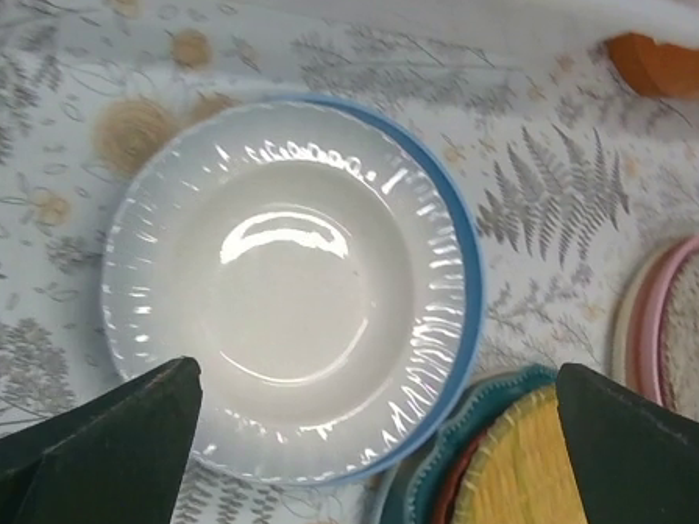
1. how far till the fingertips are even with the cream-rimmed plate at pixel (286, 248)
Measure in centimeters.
roughly 14.9 cm
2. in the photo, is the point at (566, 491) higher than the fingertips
no
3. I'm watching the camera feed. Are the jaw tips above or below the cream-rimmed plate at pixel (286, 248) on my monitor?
below
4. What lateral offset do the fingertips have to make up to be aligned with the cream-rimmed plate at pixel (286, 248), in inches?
left by 2.0 in
